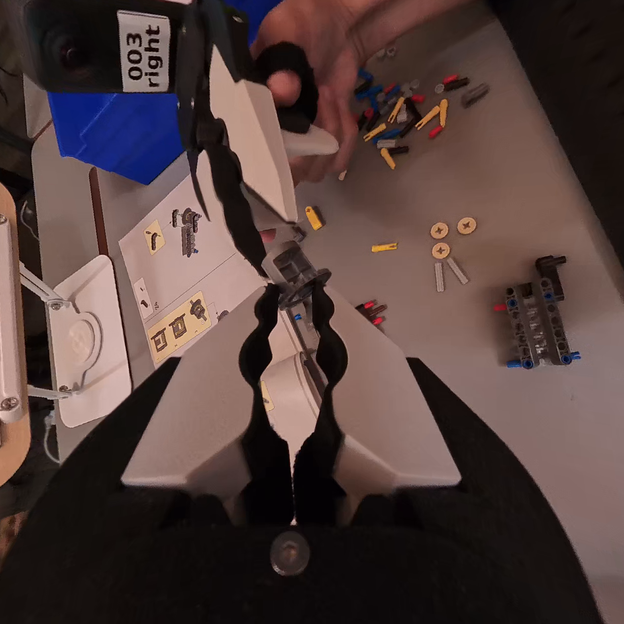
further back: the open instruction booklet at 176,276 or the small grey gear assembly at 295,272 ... the open instruction booklet
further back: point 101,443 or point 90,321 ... point 90,321
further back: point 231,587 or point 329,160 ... point 329,160
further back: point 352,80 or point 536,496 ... point 352,80
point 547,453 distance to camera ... 223 mm
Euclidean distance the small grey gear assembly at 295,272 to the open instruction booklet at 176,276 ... 293 mm
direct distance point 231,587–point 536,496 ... 57 mm
